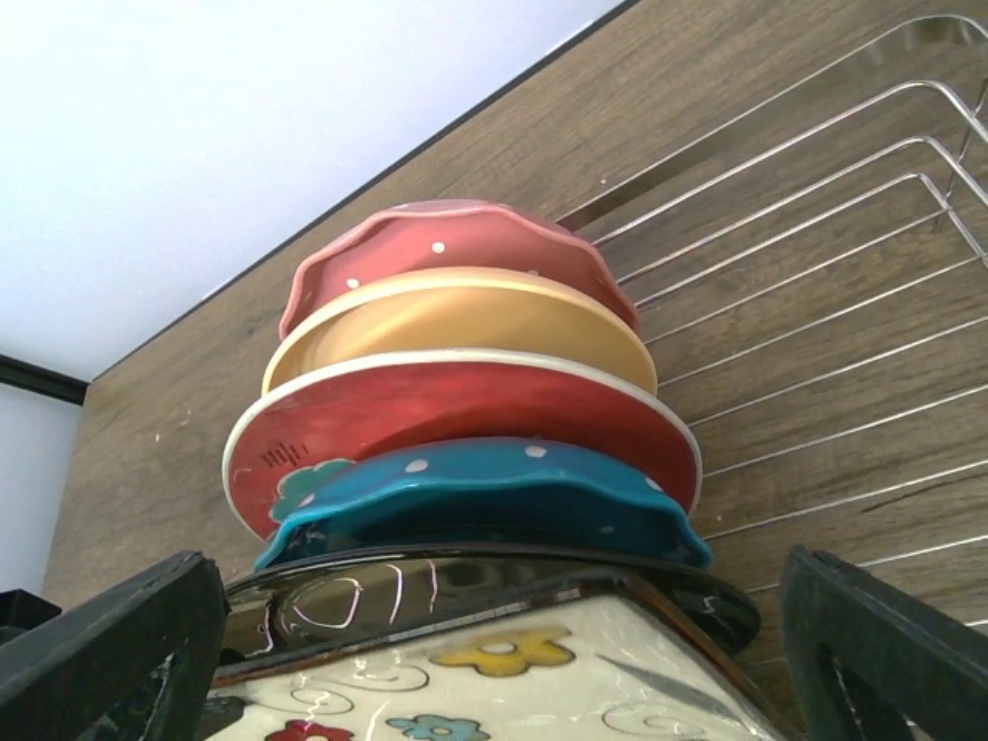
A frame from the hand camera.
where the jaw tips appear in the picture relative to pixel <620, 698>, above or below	above
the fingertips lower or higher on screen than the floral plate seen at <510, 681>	higher
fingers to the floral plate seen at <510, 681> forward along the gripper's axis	56 mm
